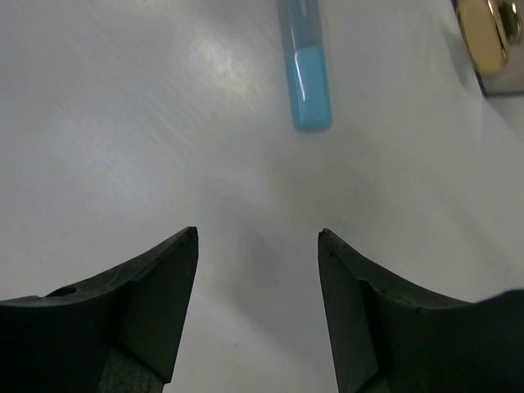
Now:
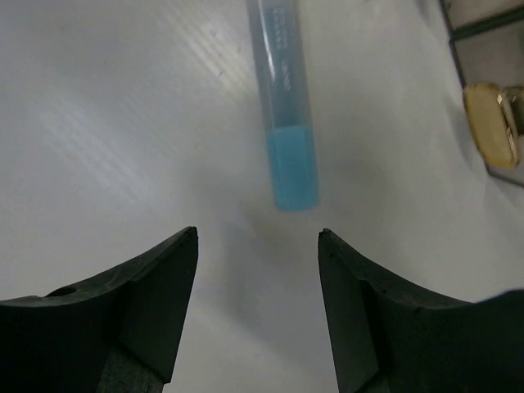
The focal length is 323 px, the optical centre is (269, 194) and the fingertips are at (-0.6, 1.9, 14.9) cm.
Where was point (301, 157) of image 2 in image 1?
[317, 70]
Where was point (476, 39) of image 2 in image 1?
out of view
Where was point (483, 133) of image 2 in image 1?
[475, 40]
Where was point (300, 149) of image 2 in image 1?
[316, 64]
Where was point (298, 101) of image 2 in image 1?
[313, 25]
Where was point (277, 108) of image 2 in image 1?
[296, 32]
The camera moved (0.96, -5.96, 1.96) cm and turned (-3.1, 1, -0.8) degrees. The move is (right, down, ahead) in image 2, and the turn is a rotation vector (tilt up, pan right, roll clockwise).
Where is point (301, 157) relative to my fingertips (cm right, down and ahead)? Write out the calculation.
Match in image 1: (317, 70)
Lens distortion: small
Without the rotation = (317, 70) rotated by (3.1, -1, 0.8) degrees = (314, 51)
Shift in y = 51 - 157 = -106 px
Pixels from centre = 51 - 194 = -143 px
Depth = (focal length × move down - pixels from centre × move ahead) / shift = (323 × (-5.96) - (-143) × 1.96) / (-106) = (-1925.08 - (-280.28)) / (-106) = -1644.8 / (-106) = 15.5 cm
Right of the camera = (x - centre x) × depth / focal length = (301 - 269) × 15.5 / 323 = 1.5 cm
Down from the camera = (y - centre y) × depth / focal length = (157 - 194) × 15.5 / 323 = -1.8 cm
From the fingertips = (right, down, depth) - fingertips = (1.5, -1.8, 15.5) - (-0.6, 1.9, 14.9) = (2.1, -3.7, 0.6) cm
Is that point where the fingertips would close? no
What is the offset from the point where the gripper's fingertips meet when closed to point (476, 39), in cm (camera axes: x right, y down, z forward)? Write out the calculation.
Match in image 1: out of view, so can't triangulate
Depth by eye ≈ 14.1 cm
Right of the camera ≈ 9.2 cm
Down from the camera ≈ -6.9 cm
From the fingertips = (right, down, depth) - fingertips = (9.2, -6.9, 14.1) - (-0.6, 1.9, 14.9) = (9.8, -8.8, -0.8) cm
Is that point where the fingertips would close? no
